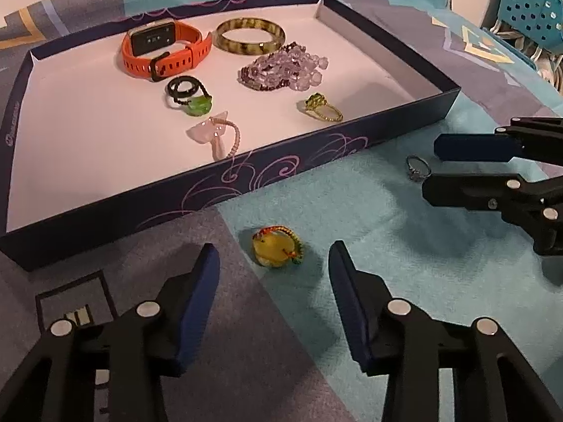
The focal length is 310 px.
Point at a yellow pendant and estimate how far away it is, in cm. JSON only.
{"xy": [276, 246], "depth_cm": 12.8}
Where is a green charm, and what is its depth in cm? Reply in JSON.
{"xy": [197, 105], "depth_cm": 17.8}
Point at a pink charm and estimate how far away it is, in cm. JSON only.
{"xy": [216, 135], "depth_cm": 17.4}
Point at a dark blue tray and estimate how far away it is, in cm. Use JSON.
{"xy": [300, 155], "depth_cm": 14.9}
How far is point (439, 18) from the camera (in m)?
0.404
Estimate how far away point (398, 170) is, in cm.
17.5
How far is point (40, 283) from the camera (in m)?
0.106
